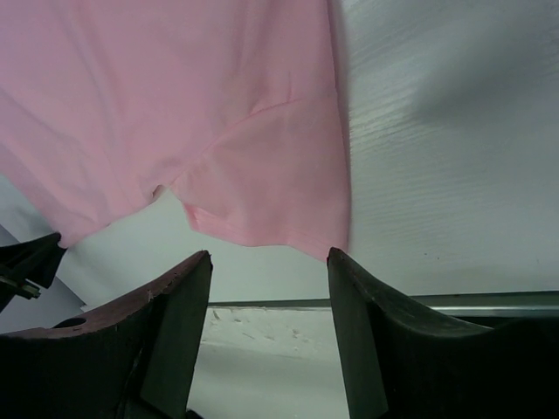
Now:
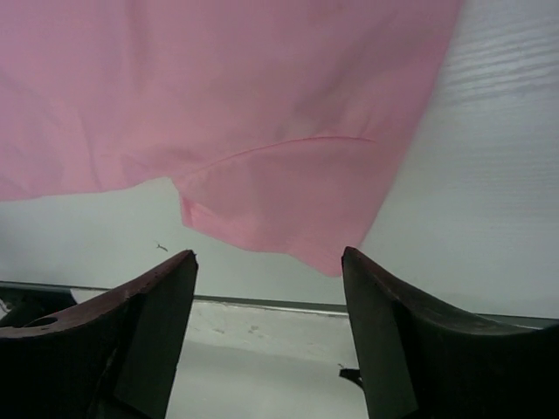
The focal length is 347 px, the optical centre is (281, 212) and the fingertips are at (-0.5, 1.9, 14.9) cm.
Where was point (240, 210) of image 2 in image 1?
[227, 206]
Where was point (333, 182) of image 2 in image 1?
[288, 155]
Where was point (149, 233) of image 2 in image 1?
[181, 244]
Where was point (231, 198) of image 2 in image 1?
[215, 195]
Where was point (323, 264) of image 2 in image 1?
[322, 251]
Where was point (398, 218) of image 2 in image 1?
[373, 181]
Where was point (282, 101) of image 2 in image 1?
[213, 86]
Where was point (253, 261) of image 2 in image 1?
[267, 258]
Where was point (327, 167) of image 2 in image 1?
[277, 141]
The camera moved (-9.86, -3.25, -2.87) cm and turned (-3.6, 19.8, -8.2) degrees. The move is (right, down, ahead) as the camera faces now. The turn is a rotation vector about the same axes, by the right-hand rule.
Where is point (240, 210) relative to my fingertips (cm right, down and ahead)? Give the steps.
Same point in image 1: (227, 206)
Lens distortion: small
Without the rotation = (227, 206) rotated by (3.6, -19.8, 8.2) degrees = (95, 164)
Shift in x = 95 - 240 = -145 px
Pixels from centre = 95 - 281 = -186 px
Depth = (focal length * move right - pixels from centre * move ahead) / shift = (347 * (-9.86) - (-186) * (-2.87)) / (-145) = (-3421.42 - 533.82) / (-145) = -3955.24 / (-145) = 27.3 cm
Right of the camera = (x - centre x) * depth / focal length = (240 - 281) * 27.3 / 347 = -3.2 cm
Down from the camera = (y - centre y) * depth / focal length = (210 - 212) * 27.3 / 347 = -0.2 cm
Offset = (right, down, depth) - fingertips = (-3.2, -0.2, 27.3) - (-0.5, 1.9, 14.9) = (-2.7, -2.1, 12.4) cm
Between the fingers? no
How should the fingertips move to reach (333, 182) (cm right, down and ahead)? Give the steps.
Same point in image 1: (288, 155)
Lens distortion: small
Without the rotation = (288, 155) rotated by (3.6, -19.8, 8.2) degrees = (174, 121)
Shift in x = 174 - 333 = -159 px
Pixels from centre = 174 - 281 = -107 px
Depth = (focal length * move right - pixels from centre * move ahead) / shift = (347 * (-9.86) - (-107) * (-2.87)) / (-159) = (-3421.42 - 307.09) / (-159) = -3728.51 / (-159) = 23.4 cm
Right of the camera = (x - centre x) * depth / focal length = (333 - 281) * 23.4 / 347 = 3.5 cm
Down from the camera = (y - centre y) * depth / focal length = (182 - 212) * 23.4 / 347 = -2.0 cm
Offset = (right, down, depth) - fingertips = (3.5, -2.0, 23.4) - (-0.5, 1.9, 14.9) = (4.0, -3.9, 8.5) cm
Between the fingers? no
